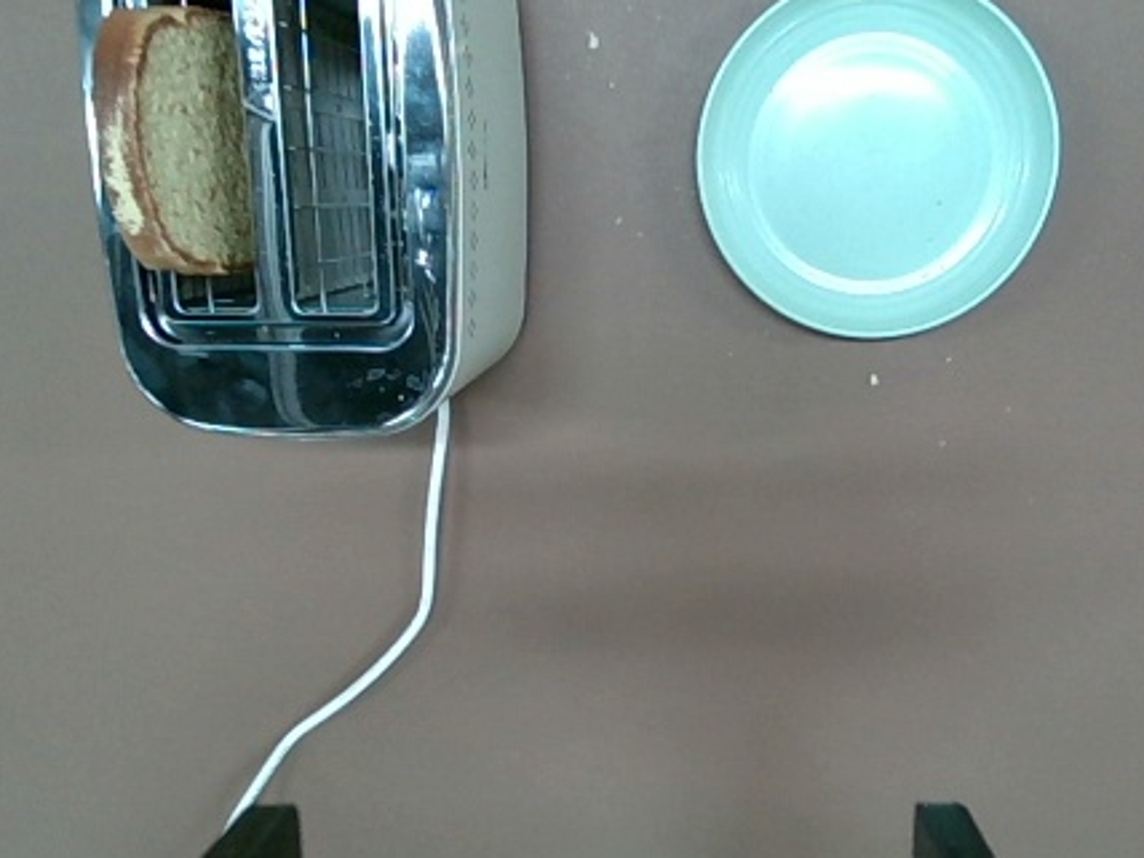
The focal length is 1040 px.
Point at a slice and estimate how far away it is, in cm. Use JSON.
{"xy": [167, 62], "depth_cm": 39.8}
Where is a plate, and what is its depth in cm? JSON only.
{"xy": [878, 134], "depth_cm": 58.3}
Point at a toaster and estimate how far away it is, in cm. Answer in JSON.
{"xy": [367, 1], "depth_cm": 41.1}
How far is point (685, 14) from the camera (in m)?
0.58
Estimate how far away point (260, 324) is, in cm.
44.2
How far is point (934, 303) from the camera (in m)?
0.59
